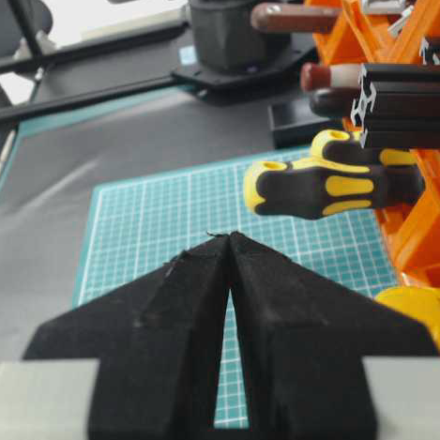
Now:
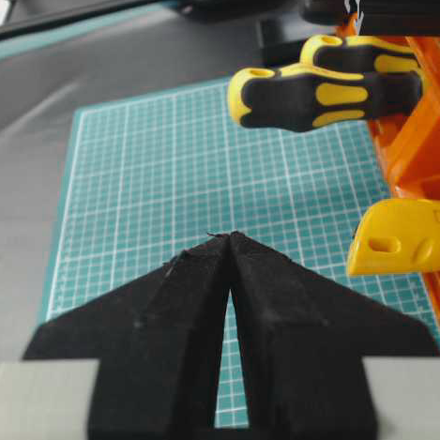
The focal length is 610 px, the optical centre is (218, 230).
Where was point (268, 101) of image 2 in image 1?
[281, 192]
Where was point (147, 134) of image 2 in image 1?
[163, 211]
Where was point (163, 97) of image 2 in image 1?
[179, 175]
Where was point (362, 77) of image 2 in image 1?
[368, 170]
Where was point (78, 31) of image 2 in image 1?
[98, 112]
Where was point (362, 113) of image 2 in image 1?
[369, 203]
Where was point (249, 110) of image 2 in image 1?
[263, 199]
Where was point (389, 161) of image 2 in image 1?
[395, 248]
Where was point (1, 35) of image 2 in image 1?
[25, 114]
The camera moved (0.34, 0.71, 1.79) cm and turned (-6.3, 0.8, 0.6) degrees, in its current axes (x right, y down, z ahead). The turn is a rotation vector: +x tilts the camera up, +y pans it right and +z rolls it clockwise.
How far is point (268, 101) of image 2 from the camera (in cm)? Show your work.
In image 1: (281, 192)
Lens distortion: small
Corrected for the turn = (281, 192) rotated by (6.3, -0.8, -0.6) degrees = (272, 123)
Parallax in y = 123 - 101 = 22 px
Pixels from centre = 123 - 230 = -107 px
Depth = (focal length · move down - pixels from centre · move ahead) / parallax = (610 · 0.71 - (-107) · 1.79) / 22 = (433.1 - (-191.53)) / 22 = 624.63 / 22 = 28.4 cm
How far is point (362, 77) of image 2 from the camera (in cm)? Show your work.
In image 1: (368, 170)
Lens distortion: small
Corrected for the turn = (368, 170) rotated by (6.3, -0.8, -0.6) degrees = (360, 100)
Parallax in y = 100 - 77 = 23 px
Pixels from centre = 100 - 230 = -130 px
Depth = (focal length · move down - pixels from centre · move ahead) / parallax = (610 · 0.71 - (-130) · 1.79) / 23 = (433.1 - (-232.7)) / 23 = 665.8 / 23 = 28.9 cm
